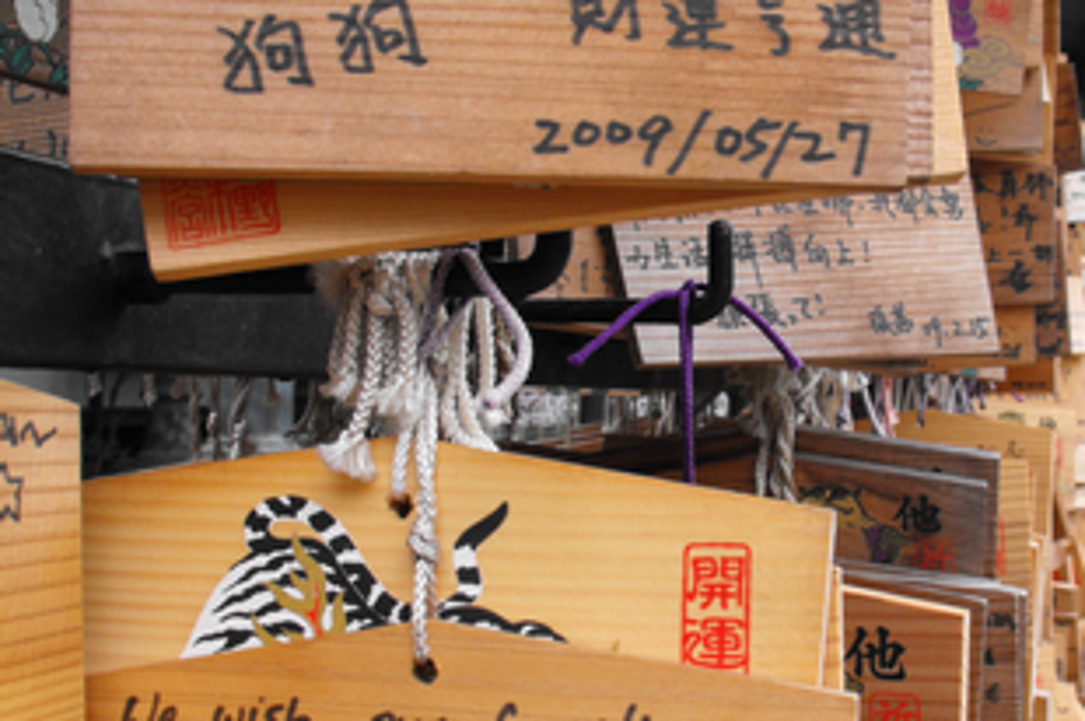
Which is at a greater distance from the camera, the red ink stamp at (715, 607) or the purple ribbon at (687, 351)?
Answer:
The purple ribbon is deeper.
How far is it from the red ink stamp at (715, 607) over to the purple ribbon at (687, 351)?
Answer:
Approximately 8.6 cm.
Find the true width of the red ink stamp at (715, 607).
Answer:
Roughly 1.2 cm.
